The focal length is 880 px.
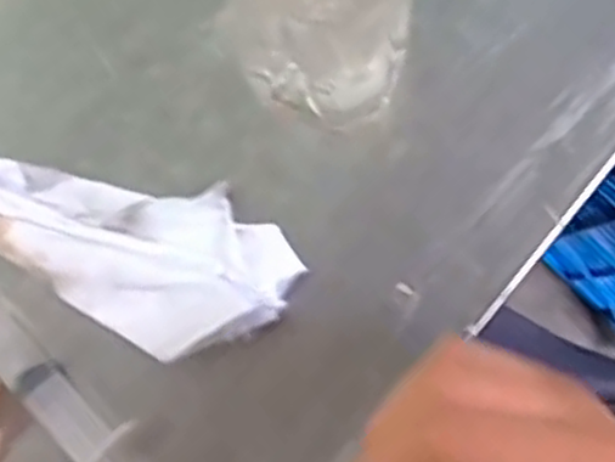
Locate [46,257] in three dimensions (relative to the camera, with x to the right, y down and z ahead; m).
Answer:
(-0.100, 0.009, 0.347)

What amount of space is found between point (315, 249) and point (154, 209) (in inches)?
2.55

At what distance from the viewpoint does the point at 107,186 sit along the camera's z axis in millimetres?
358

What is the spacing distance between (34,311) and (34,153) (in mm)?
63

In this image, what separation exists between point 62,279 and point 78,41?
0.095 meters

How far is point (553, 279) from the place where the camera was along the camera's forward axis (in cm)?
108.4

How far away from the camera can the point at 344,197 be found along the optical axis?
355 mm

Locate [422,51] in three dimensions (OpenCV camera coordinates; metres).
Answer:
(0.047, -0.073, 0.355)

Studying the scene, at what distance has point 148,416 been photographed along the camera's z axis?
0.353 metres

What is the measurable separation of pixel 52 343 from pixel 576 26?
24.9cm

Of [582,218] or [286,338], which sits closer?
[286,338]

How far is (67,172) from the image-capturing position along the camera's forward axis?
36.0cm

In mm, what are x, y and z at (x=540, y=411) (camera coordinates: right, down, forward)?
(67, 51, 258)

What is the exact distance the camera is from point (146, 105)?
1.179 ft

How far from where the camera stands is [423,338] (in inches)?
13.67

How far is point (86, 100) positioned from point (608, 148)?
0.210 meters

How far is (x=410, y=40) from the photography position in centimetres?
35.4

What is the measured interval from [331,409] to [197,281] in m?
0.071

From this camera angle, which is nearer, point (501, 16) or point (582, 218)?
point (501, 16)

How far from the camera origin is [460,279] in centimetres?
34.8

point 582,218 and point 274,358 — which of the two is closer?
point 274,358
